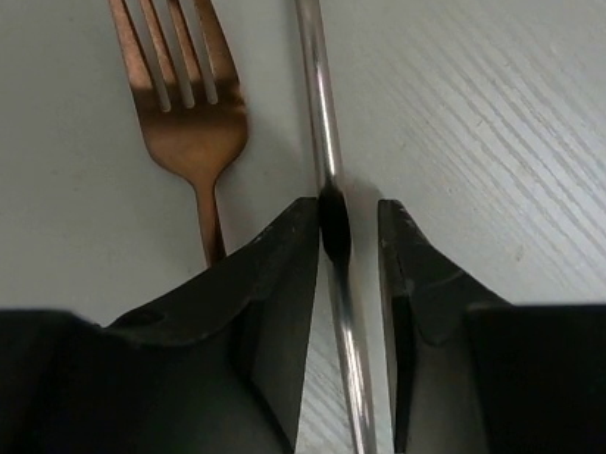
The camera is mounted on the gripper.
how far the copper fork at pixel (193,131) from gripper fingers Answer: The copper fork at pixel (193,131) is 4.5 cm away.
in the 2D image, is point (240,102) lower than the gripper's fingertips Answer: No.
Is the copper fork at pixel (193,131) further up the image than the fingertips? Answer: Yes.
